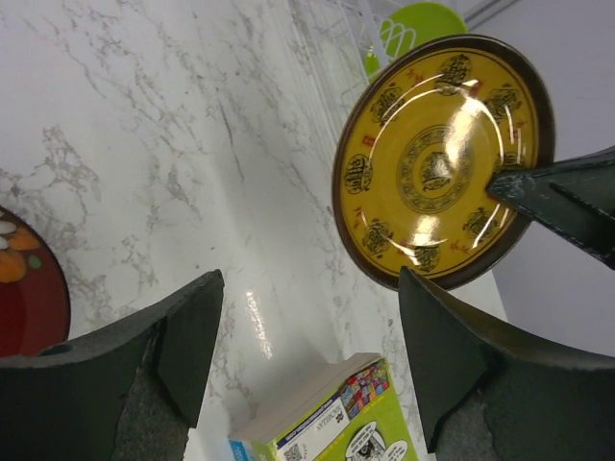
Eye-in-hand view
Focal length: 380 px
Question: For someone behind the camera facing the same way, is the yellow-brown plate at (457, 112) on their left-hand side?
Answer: No.

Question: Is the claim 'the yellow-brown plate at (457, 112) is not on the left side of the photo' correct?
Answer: Yes.

